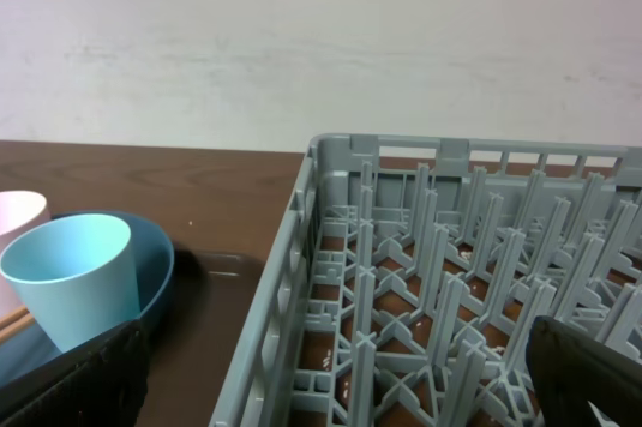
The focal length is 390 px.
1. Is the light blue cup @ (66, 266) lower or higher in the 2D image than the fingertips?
Higher
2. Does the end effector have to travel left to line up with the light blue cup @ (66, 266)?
Yes
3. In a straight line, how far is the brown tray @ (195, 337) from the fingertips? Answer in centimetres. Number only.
24.1
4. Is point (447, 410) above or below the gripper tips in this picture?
Below
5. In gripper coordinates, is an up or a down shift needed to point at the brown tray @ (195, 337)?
down
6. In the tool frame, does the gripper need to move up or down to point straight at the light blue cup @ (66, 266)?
down
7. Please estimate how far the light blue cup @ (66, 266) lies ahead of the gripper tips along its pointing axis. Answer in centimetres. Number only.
16.8
